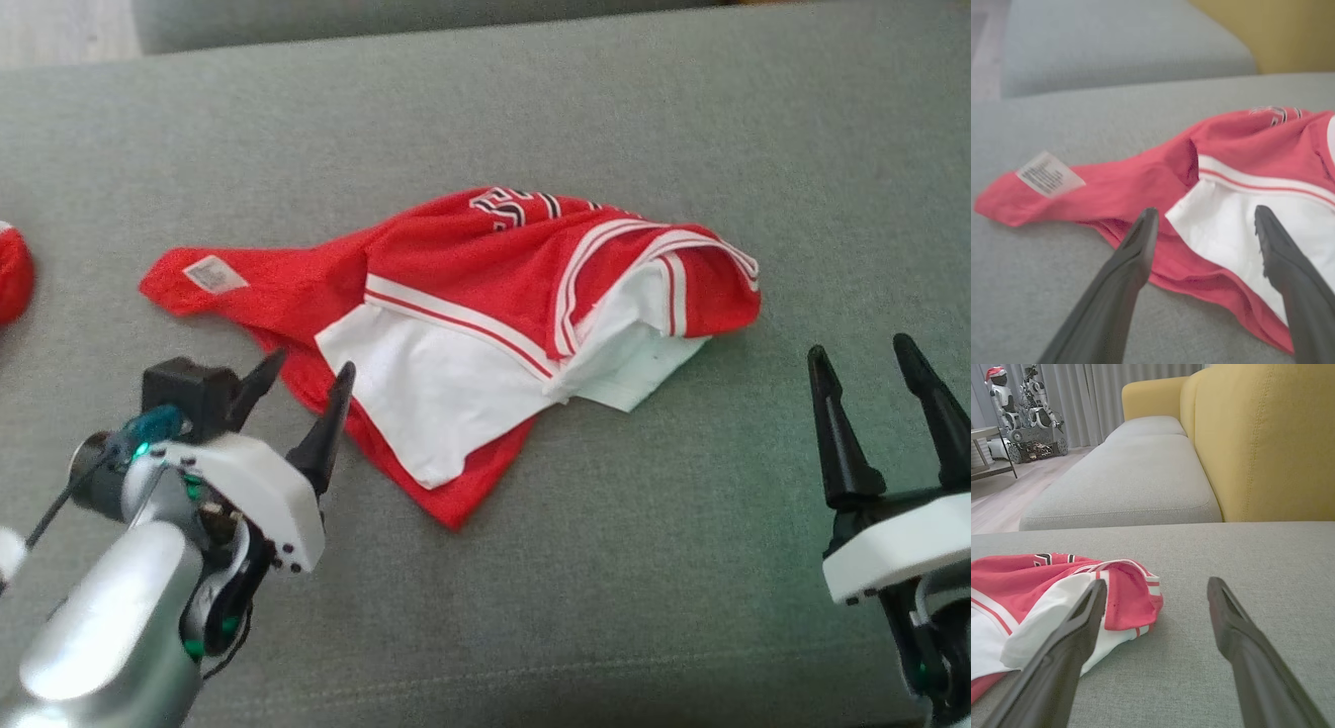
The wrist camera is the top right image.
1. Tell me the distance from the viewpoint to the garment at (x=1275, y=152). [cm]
about 20.7 cm
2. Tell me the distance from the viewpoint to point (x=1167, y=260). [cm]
about 16.9 cm
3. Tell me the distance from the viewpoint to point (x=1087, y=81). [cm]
about 49.9 cm
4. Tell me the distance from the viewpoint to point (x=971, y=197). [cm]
about 22.1 cm
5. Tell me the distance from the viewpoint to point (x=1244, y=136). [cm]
about 20.6 cm
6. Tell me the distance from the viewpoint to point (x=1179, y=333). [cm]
about 14.4 cm
